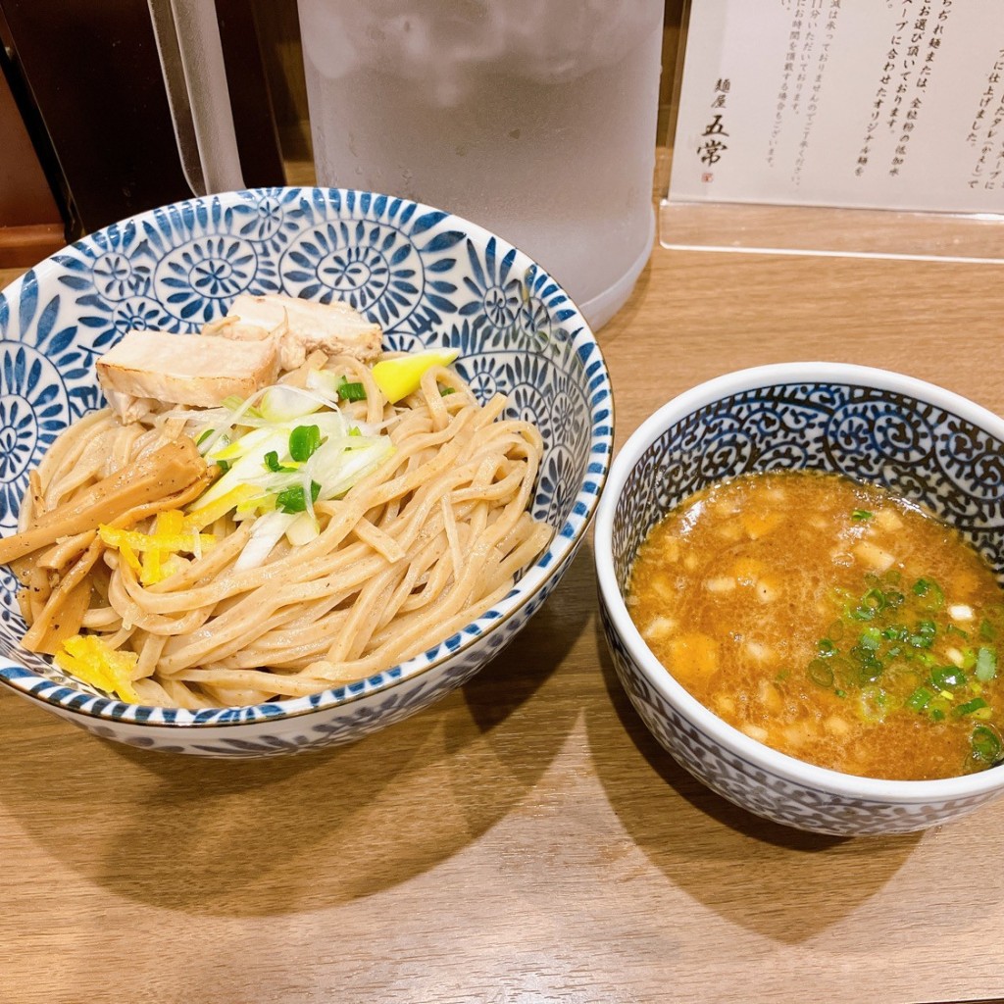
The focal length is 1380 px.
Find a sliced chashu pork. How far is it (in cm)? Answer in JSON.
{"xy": [182, 372], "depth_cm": 48.0}
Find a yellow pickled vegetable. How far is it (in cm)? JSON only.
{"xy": [157, 544], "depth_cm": 44.6}
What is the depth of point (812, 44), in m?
0.569
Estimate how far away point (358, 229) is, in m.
0.509
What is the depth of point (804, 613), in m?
0.440
